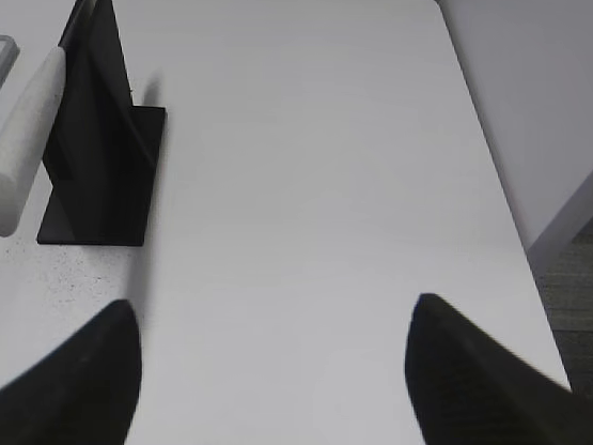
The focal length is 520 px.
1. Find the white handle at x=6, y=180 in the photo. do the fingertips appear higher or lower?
lower
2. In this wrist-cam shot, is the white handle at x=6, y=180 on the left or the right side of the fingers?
left
